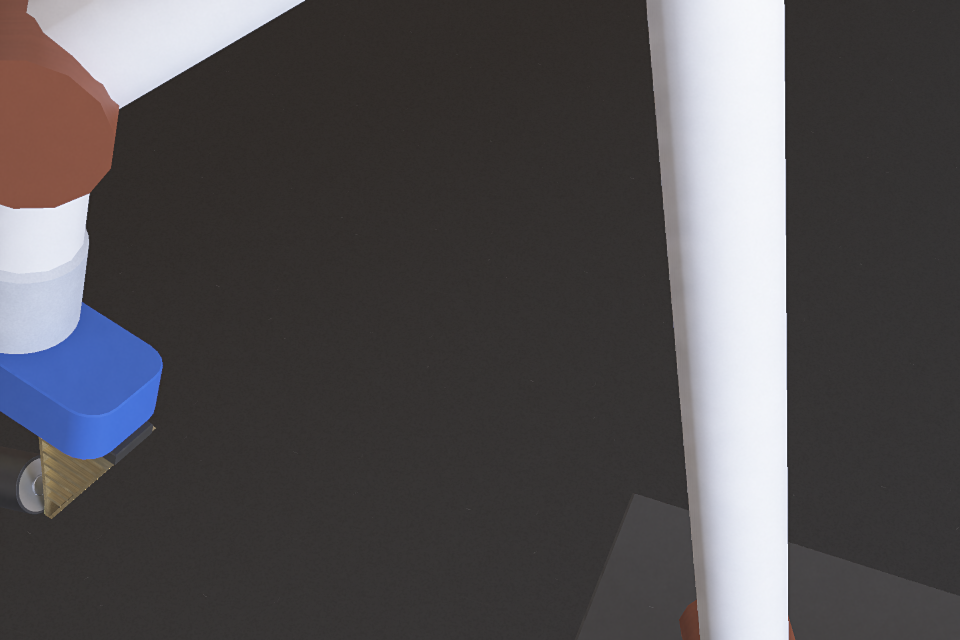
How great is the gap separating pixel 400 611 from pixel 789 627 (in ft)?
3.67

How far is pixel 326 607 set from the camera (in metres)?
1.88

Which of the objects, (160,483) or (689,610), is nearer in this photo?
(689,610)

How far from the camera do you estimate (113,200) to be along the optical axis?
244.3 cm

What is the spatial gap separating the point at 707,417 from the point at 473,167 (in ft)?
6.36

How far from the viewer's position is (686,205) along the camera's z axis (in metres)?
0.55

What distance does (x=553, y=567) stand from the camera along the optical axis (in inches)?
76.37

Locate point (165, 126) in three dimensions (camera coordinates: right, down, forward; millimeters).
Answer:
(-559, -344, 2594)

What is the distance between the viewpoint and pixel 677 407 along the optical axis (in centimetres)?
215.6

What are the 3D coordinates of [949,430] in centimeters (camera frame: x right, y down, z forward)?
(69.0, 16.2, 214.5)

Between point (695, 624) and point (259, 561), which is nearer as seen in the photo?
point (695, 624)

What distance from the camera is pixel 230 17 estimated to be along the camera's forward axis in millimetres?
469

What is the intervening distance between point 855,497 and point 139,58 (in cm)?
172.8

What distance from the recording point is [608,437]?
210.9cm

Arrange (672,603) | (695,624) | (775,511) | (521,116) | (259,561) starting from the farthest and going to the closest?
(521,116) → (259,561) → (672,603) → (695,624) → (775,511)

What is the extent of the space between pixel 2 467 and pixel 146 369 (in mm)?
100

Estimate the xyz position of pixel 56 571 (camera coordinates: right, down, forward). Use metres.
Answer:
(-0.552, 0.328, 1.903)

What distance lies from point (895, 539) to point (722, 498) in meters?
1.42

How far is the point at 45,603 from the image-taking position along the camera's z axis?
1.87 metres

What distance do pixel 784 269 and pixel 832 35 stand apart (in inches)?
95.91

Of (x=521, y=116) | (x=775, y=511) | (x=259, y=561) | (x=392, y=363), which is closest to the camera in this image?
(x=775, y=511)

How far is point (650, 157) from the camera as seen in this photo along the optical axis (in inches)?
101.81

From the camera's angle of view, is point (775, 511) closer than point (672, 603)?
Yes
